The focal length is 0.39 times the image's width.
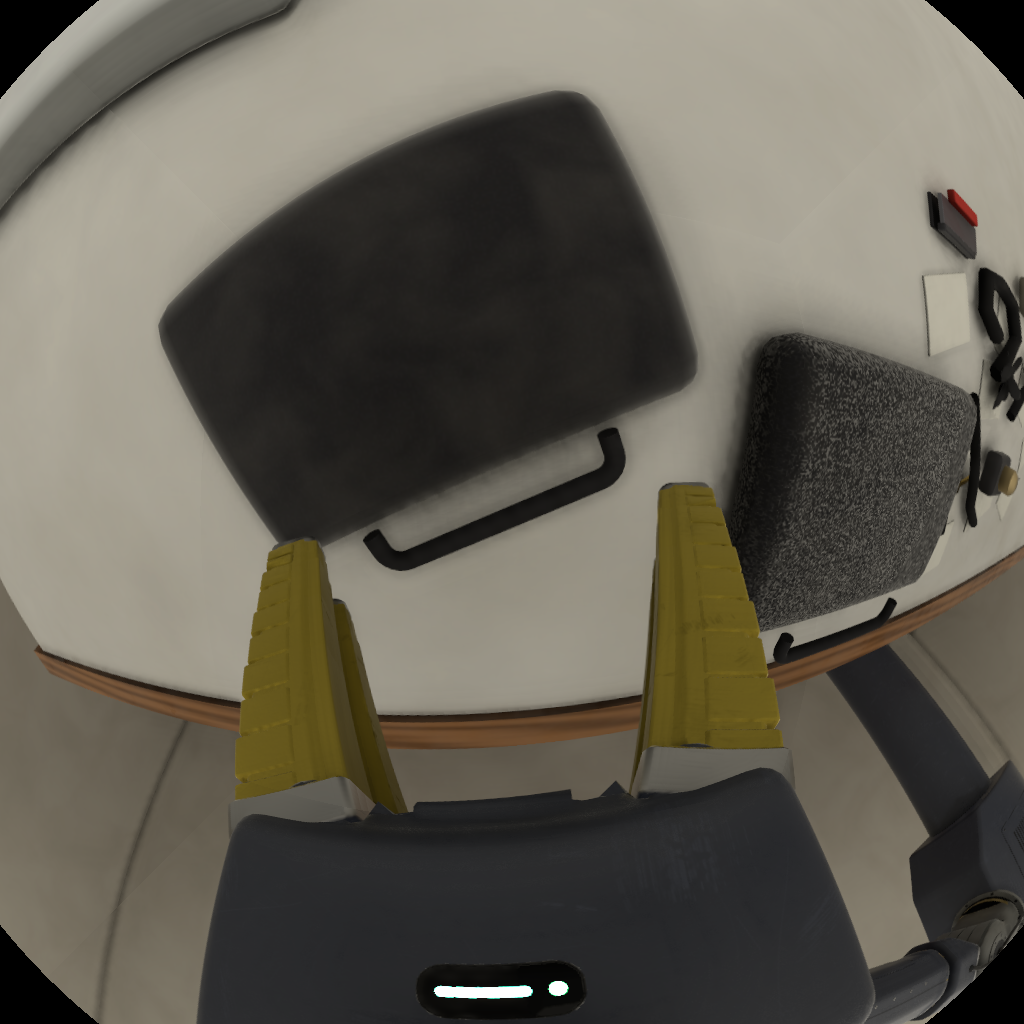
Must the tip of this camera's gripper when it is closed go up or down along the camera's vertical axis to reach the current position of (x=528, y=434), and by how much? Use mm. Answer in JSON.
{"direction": "up", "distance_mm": 51}

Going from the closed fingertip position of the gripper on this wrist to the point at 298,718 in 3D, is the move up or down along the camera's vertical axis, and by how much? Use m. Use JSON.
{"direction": "down", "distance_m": 0.023}

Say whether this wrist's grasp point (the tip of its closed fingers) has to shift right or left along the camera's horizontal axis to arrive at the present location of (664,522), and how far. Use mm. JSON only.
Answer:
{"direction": "right", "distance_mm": 53}

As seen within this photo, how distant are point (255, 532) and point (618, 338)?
0.762ft

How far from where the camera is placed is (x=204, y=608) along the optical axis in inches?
9.43

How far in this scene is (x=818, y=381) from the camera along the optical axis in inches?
6.00

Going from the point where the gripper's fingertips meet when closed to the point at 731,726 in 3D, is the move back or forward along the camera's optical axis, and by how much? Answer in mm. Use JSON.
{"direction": "back", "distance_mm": 94}

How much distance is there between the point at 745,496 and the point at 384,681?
288mm

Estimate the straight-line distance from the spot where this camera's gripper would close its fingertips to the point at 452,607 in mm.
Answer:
119

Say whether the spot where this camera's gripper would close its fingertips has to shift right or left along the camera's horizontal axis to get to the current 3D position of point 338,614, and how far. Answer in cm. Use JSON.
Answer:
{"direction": "left", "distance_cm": 5.9}

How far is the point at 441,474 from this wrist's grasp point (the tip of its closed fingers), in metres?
0.050

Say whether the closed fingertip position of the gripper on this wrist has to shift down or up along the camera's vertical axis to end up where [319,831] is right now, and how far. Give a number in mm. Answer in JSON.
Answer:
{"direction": "down", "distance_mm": 30}

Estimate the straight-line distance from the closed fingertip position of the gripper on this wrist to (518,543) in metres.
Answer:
0.088

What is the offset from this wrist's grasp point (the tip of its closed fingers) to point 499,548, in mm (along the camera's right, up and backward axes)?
(0, -4, -88)

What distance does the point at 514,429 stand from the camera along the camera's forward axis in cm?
16.5

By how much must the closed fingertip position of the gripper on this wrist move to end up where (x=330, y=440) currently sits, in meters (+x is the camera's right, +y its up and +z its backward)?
(-0.072, 0.049, -0.014)

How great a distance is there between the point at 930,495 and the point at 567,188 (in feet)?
1.165

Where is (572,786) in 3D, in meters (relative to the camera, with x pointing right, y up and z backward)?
(0.225, -1.022, -1.221)

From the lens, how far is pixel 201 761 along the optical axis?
3.704 ft

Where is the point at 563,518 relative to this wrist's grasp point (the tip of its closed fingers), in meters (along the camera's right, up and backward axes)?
(0.037, 0.014, -0.082)
